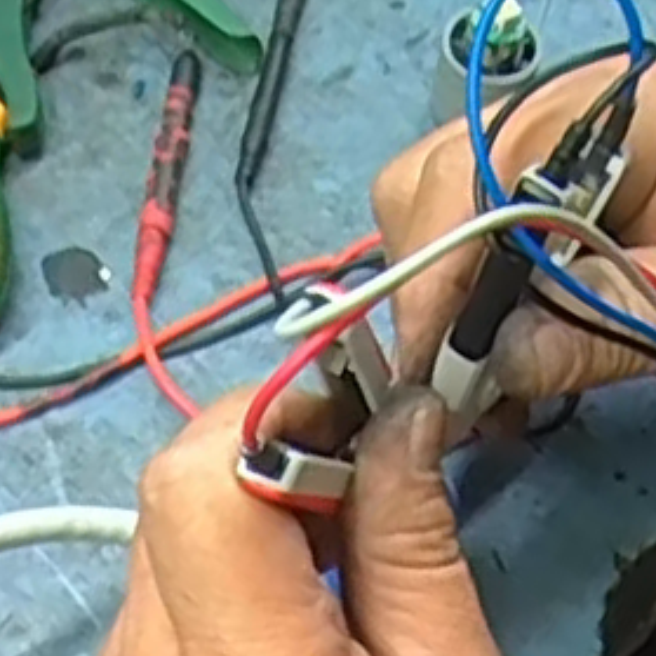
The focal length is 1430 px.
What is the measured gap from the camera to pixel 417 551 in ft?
0.889

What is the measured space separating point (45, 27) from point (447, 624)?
0.971 feet

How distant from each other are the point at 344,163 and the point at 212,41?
0.065 metres

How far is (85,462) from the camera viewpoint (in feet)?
1.304

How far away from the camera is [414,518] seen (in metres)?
0.272

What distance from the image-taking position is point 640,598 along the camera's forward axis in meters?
0.375

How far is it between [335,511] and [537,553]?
0.120 metres

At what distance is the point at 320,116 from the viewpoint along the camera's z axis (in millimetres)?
466

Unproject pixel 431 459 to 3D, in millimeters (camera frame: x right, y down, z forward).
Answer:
(20, 25, 275)

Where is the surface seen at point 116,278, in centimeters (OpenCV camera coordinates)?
(-6.3, -1.5, 42.9)

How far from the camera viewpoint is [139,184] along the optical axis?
0.448 metres

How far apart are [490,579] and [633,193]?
0.122 meters

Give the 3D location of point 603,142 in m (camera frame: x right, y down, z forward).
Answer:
(0.056, -0.038, 0.290)

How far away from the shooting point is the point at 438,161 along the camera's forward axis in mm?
299

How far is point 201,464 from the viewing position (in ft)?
0.814

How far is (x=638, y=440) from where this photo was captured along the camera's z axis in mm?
391

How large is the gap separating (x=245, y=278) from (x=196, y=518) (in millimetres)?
192

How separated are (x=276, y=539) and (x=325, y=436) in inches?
1.23
